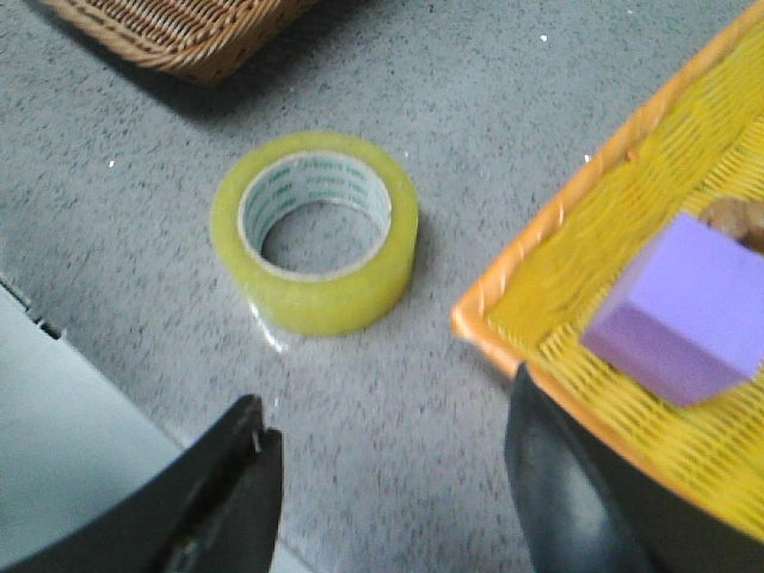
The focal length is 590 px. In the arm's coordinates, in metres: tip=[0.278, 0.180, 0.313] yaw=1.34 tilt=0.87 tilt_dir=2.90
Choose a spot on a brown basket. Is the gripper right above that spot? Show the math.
Brown basket: at (197, 41)
Going straight down, the gripper lands at: (391, 536)
Error right in the picture ≈ -0.106 m
Error up in the picture ≈ 0.257 m
Picture right, in the arm's axes = (cos(yaw), sin(yaw)) = (cos(1.34), sin(1.34)) = (0.229, 0.973)
Picture up, in the arm's axes = (-sin(yaw), cos(yaw)) = (-0.973, 0.229)
Move = error right × picture right + error up × picture up = -0.106 × (0.229, 0.973) + 0.257 × (-0.973, 0.229) = (-0.274, -0.044) m
Target = tip + move = (0.278, 0.180) + (-0.274, -0.044) = (0.004, 0.136) m
Length of the move = √((-0.274)² + (-0.044)²) = 0.278 m
Lined up (within 0.02 m)? 0.278 ≥ 0.02, so no
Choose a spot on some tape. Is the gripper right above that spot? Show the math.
Tape: at (301, 170)
Going straight down, the gripper lands at: (391, 536)
Error right in the picture ≈ -0.047 m
Error up in the picture ≈ 0.190 m
Picture right, in the arm's axes = (cos(yaw), sin(yaw)) = (cos(1.34), sin(1.34)) = (0.229, 0.973)
Picture up, in the arm's axes = (-sin(yaw), cos(yaw)) = (-0.973, 0.229)
Move = error right × picture right + error up × picture up = -0.047 × (0.229, 0.973) + 0.190 × (-0.973, 0.229) = (-0.196, -0.002) m
Target = tip + move = (0.278, 0.180) + (-0.196, -0.002) = (0.082, 0.178) m
Length of the move = √((-0.196)² + (-0.002)²) = 0.196 m
Lined up (within 0.02 m)? 0.196 ≥ 0.02, so no
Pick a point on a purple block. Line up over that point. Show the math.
Purple block: at (677, 325)
Going straight down, the gripper lands at: (391, 536)
Error right in the picture ≈ 0.124 m
Error up in the picture ≈ 0.074 m
Picture right, in the arm's axes = (cos(yaw), sin(yaw)) = (cos(1.34), sin(1.34)) = (0.229, 0.973)
Picture up, in the arm's axes = (-sin(yaw), cos(yaw)) = (-0.973, 0.229)
Move = error right × picture right + error up × picture up = 0.124 × (0.229, 0.973) + 0.074 × (-0.973, 0.229) = (-0.044, 0.138) m
Target = tip + move = (0.278, 0.180) + (-0.044, 0.138) = (0.234, 0.318) m
Length of the move = √((-0.044)² + 0.138²) = 0.145 m
Already lined up (within 0.02 m)? 0.145 ≥ 0.02, so no
